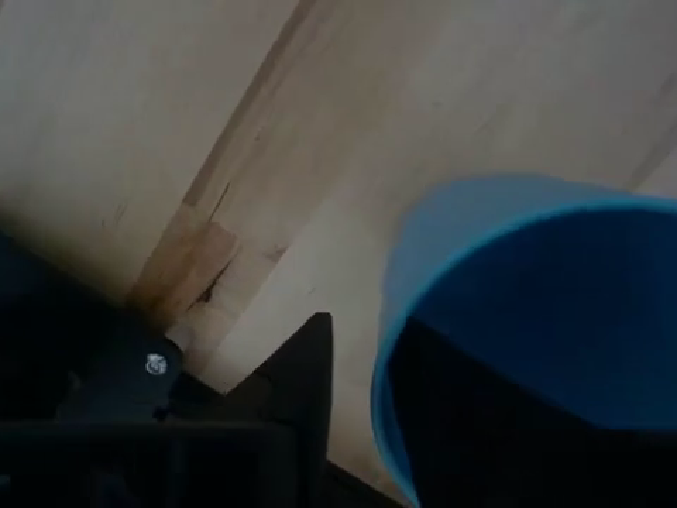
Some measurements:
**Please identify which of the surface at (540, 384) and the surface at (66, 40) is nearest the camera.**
surface at (540, 384)

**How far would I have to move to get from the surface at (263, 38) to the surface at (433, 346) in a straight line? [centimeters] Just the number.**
13.0

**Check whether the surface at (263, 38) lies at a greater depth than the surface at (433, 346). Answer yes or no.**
Yes.

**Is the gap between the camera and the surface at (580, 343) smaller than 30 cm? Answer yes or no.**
Yes.

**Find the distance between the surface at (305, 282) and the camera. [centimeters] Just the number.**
19.0

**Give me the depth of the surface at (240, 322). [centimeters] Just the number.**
19.9

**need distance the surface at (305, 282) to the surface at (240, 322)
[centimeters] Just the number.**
3.5

